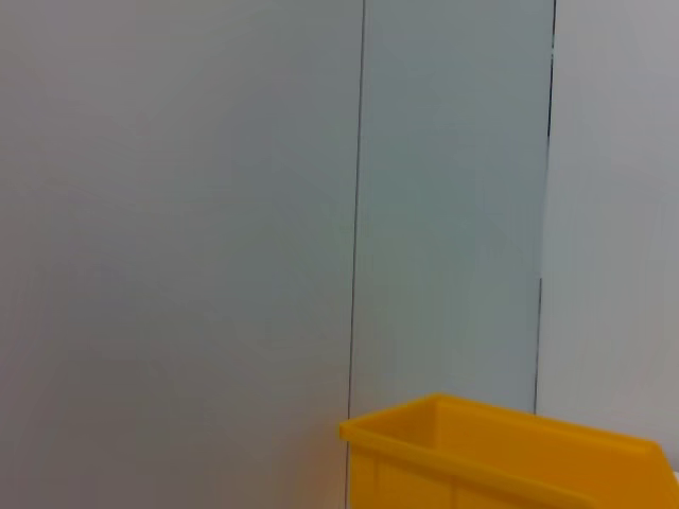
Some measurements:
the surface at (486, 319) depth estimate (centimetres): 76.5
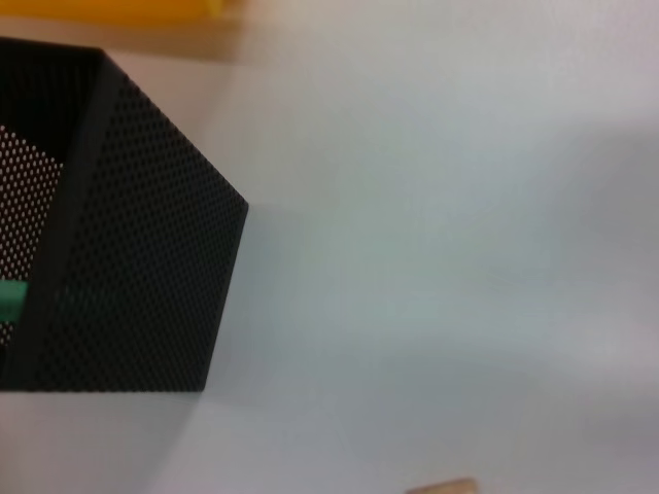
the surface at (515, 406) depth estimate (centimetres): 20.5
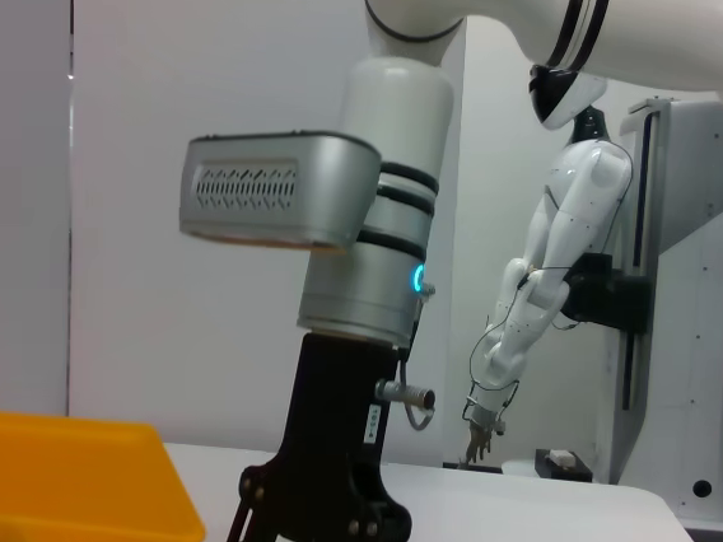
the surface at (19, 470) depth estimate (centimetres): 45.4
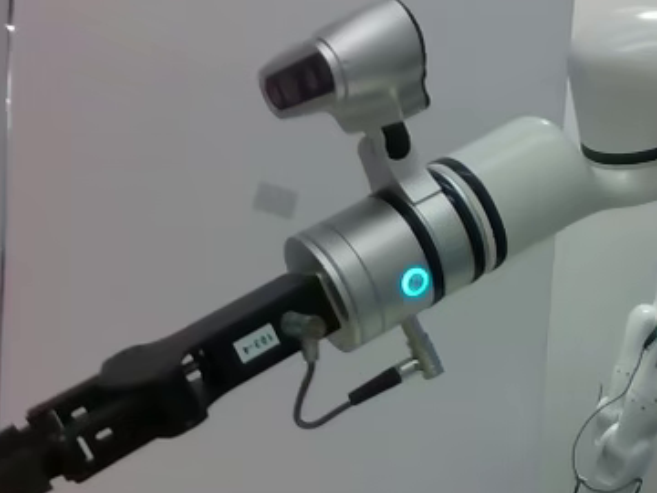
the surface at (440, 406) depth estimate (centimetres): 80.0
